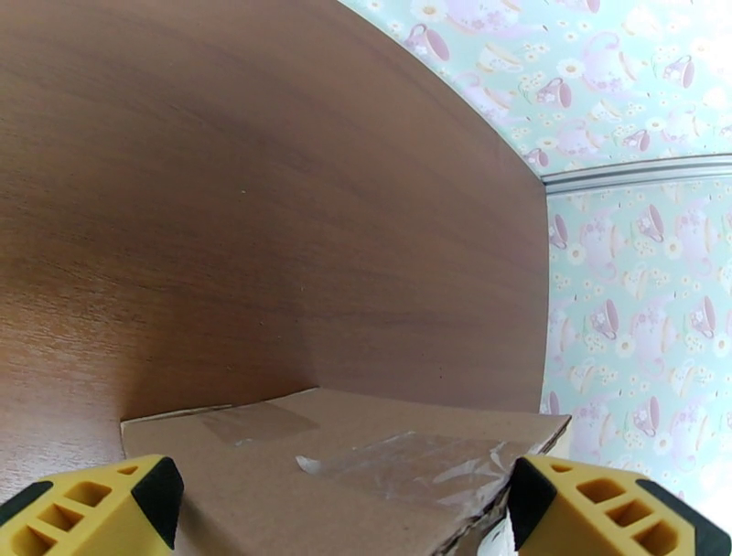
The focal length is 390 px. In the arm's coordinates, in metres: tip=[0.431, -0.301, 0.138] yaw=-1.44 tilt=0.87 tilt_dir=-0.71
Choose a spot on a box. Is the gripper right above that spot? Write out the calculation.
Box: pixel (314, 472)
Going straight down, the gripper lands at: (355, 477)
Offset right in the picture ≈ 0.005 m (measured in the arm's xy plane; from this camera angle, the point appears left of the landing spot)
Offset up in the picture ≈ -0.008 m
Picture right, in the arm's axes = (cos(yaw), sin(yaw)) = (cos(-1.44), sin(-1.44)) = (0.130, -0.991)
Picture up, in the arm's axes = (-sin(yaw), cos(yaw)) = (0.991, 0.130)
Move = offset right * picture right + offset up * picture up = 0.005 * (0.130, -0.991) + (-0.008) * (0.991, 0.130) = (-0.007, -0.006) m
New position = tip + move = (0.431, -0.301) + (-0.007, -0.006) = (0.424, -0.307) m
Distance to move = sqrt((-0.007)^2 + (-0.006)^2) = 0.009 m
Lined up (within 0.02 m)? 0.009 < 0.02, so yes
